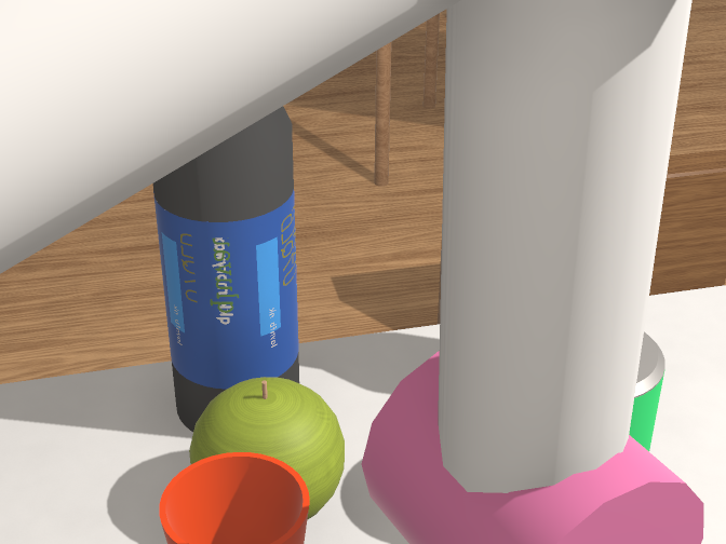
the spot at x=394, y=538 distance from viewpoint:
23.9 inches
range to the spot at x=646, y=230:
13.1 inches
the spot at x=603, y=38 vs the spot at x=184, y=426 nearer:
the spot at x=603, y=38
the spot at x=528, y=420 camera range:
14.2 inches
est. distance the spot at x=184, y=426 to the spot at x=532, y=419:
14.3 inches
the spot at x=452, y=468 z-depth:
15.6 inches
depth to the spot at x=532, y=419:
14.2 inches
